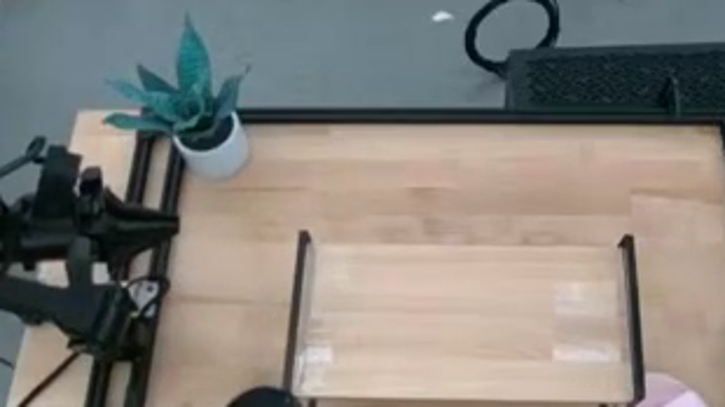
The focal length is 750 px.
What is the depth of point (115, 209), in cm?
75.3
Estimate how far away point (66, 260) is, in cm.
65.5
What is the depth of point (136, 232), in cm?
73.2
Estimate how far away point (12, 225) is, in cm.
69.5
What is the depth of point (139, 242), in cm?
74.1
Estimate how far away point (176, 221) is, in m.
0.773
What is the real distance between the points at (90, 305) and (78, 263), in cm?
4.7
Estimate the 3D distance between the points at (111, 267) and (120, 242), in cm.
2.8
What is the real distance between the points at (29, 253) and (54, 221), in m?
0.044
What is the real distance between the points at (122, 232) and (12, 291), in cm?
28.6
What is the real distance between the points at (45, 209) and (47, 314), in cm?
27.0
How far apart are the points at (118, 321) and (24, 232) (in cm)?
25.3
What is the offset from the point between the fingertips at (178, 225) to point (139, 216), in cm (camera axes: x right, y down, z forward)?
-3.8, -1.0, -0.7
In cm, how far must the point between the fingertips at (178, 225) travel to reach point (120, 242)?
5.9
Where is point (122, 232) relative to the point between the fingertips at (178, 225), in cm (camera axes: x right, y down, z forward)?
-3.8, 0.7, -4.8
